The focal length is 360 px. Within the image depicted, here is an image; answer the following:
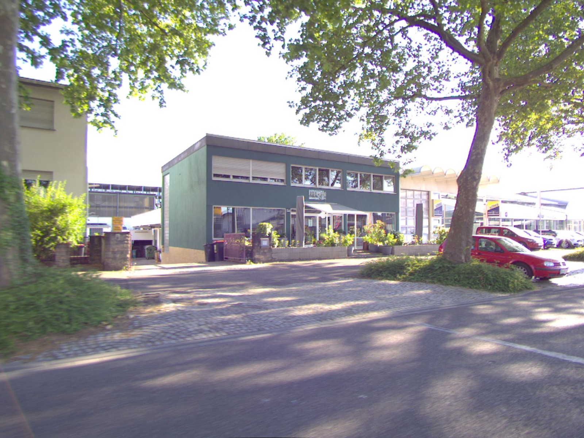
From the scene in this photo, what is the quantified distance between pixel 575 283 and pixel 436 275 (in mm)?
4573

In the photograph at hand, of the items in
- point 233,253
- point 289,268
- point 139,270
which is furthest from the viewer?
point 233,253

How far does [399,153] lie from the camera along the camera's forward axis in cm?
1603

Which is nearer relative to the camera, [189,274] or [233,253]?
[189,274]

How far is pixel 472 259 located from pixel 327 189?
545 inches

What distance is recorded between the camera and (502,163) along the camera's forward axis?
1922 cm

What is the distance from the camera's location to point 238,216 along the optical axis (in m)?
30.0

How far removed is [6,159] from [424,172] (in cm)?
2702

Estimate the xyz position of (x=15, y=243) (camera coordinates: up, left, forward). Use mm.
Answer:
(-384, 4598, 5710)

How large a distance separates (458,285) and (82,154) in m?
16.8

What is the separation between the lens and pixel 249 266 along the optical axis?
13.8 meters

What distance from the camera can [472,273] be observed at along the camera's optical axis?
34.6ft

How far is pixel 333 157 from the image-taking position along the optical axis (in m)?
25.0

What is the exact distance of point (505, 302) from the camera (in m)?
8.18

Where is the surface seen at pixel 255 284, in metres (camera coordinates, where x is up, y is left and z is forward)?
(-1.70, 0.99, 9.64)

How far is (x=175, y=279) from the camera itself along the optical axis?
10031 mm

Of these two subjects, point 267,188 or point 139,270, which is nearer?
point 139,270

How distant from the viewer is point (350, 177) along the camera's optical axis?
1275 inches

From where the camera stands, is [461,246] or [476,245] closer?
[461,246]

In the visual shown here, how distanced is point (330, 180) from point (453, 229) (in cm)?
1542

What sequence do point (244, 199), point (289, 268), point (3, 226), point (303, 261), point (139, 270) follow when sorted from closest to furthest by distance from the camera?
point (3, 226) → point (139, 270) → point (289, 268) → point (303, 261) → point (244, 199)

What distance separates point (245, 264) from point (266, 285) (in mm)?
5056

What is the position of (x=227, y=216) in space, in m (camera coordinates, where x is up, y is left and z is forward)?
(0.19, 5.35, 29.29)
